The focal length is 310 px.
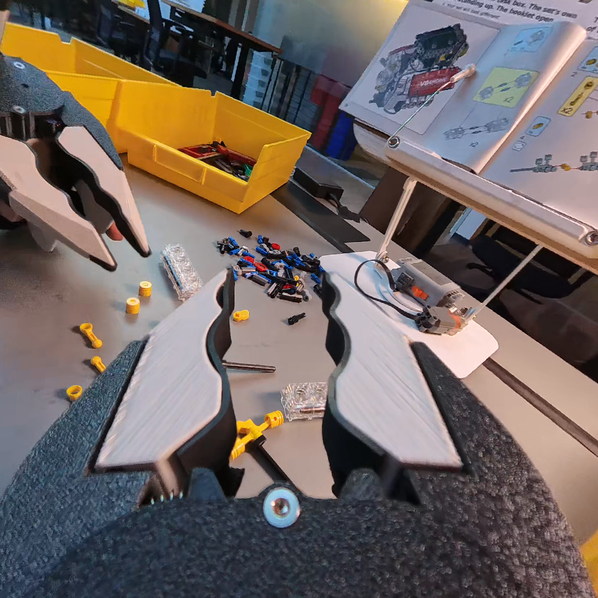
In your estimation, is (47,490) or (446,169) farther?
(446,169)

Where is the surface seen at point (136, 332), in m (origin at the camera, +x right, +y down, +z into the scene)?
(-0.123, 0.025, 0.228)

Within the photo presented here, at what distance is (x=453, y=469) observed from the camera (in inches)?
2.47

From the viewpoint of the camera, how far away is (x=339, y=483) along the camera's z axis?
190 mm

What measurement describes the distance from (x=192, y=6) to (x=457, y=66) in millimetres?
4337

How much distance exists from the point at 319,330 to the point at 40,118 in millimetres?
269

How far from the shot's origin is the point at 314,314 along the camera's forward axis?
0.331 metres

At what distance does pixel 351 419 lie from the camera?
71mm

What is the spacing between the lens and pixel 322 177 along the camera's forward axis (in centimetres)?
69.9

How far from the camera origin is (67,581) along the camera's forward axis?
0.133 ft

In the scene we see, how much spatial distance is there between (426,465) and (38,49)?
0.735 m

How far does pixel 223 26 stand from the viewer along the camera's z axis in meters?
2.706

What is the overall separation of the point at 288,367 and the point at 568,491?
248 millimetres

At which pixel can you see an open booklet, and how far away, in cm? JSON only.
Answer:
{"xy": [513, 97], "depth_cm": 29.4}

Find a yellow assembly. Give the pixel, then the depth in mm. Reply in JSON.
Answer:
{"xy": [251, 431], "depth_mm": 193}

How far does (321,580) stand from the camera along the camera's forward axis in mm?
43

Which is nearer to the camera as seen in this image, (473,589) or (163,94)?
(473,589)

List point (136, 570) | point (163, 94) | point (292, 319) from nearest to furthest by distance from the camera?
point (136, 570) → point (292, 319) → point (163, 94)

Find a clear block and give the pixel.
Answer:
[303, 399]

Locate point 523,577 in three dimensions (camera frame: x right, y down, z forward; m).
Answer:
(0.034, 0.042, 0.048)
